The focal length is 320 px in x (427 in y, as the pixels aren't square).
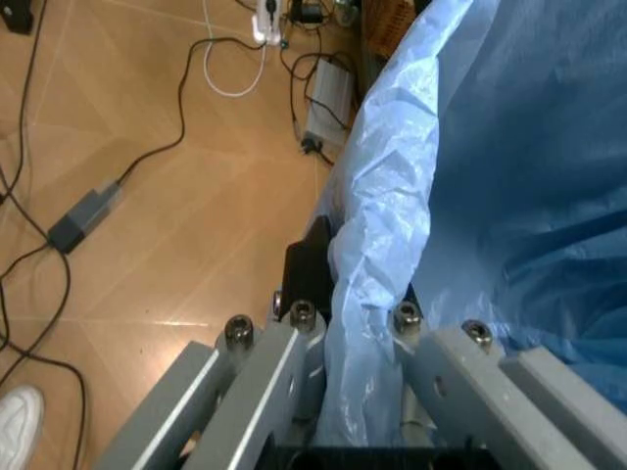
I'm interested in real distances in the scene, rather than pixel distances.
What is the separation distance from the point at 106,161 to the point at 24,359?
16.06 inches

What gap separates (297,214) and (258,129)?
254mm

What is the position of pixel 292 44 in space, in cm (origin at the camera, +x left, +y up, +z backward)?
(7.8, 53.3, -118.8)

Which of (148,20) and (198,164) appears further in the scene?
(148,20)

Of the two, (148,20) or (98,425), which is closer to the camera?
(98,425)

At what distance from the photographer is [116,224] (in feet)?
2.73

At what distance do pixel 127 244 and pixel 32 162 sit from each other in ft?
0.98

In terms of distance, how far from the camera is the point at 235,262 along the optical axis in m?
0.89

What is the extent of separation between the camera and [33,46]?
924 millimetres

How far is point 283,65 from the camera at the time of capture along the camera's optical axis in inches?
45.09

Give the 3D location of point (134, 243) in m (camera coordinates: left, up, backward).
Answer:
(0.469, -0.016, -0.830)

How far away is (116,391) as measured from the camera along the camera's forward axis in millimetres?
720

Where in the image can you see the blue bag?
[392,255]

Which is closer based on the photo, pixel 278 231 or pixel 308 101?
pixel 278 231

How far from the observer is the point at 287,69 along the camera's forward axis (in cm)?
114.6

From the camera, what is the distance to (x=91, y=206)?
80.2 centimetres

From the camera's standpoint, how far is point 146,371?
0.75 meters

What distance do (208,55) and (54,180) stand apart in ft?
1.76
